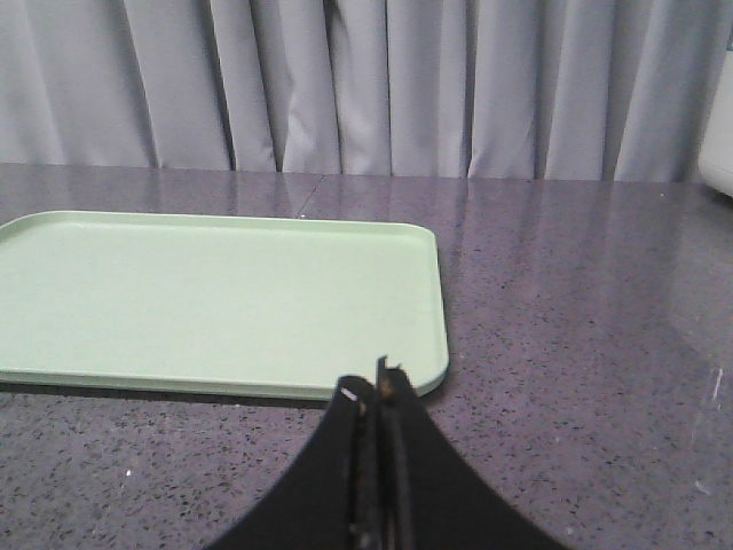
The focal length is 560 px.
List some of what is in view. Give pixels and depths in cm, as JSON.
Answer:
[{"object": "light-green tray", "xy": [219, 298], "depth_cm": 38.9}]

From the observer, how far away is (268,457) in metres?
0.25

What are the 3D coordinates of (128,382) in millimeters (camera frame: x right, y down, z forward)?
(-118, 61, 287)

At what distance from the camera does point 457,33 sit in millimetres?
671

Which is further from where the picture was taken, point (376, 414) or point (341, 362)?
point (341, 362)

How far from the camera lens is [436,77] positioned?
0.70 metres

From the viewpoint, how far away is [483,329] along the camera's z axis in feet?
1.18

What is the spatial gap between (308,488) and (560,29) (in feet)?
2.32

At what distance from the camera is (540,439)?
26.5 cm

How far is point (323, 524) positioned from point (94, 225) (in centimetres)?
52.9

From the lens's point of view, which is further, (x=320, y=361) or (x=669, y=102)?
(x=669, y=102)

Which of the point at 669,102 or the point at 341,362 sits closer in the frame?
the point at 341,362

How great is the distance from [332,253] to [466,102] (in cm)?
34.1

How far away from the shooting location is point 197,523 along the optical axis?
0.22m

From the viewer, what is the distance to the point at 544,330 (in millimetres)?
360

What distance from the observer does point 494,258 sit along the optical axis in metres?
0.47

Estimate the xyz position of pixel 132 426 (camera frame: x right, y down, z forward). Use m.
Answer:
(-0.109, 0.078, 0.270)

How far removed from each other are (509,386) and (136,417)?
0.19 meters
